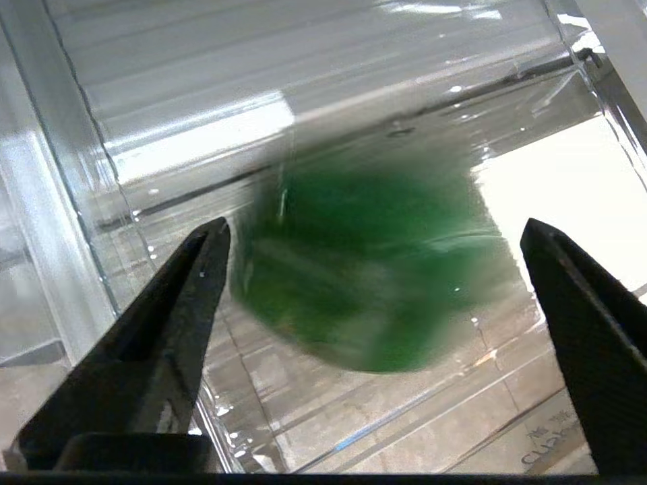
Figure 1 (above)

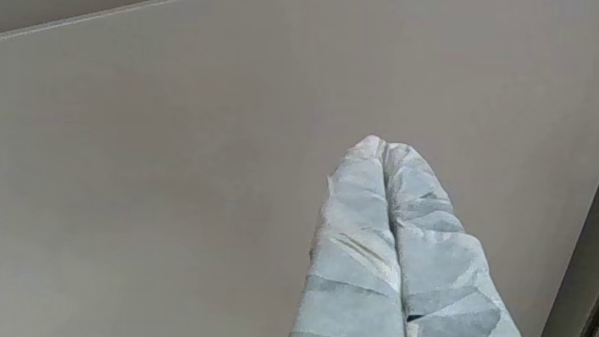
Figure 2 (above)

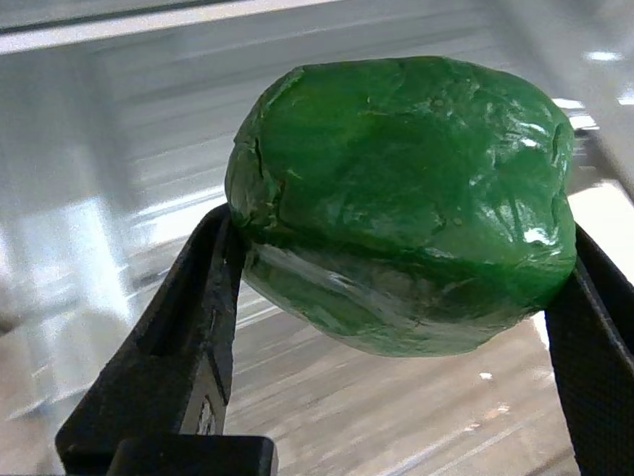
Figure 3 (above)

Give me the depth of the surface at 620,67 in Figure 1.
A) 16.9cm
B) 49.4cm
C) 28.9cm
C) 28.9cm
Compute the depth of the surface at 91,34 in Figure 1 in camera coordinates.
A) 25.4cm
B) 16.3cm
A) 25.4cm
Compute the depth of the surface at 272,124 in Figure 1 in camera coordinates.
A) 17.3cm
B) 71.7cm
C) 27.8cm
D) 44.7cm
C) 27.8cm
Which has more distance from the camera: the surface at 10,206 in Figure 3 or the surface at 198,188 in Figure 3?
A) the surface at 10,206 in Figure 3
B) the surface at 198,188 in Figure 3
B) the surface at 198,188 in Figure 3
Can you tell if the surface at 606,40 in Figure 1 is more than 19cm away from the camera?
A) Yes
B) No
A) Yes
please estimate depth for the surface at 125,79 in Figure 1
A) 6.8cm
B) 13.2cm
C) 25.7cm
C) 25.7cm
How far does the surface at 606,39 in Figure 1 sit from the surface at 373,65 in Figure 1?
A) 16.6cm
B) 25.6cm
A) 16.6cm
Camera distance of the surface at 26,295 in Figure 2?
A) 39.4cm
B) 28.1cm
B) 28.1cm
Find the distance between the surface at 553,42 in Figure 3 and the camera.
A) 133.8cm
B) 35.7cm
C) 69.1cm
B) 35.7cm
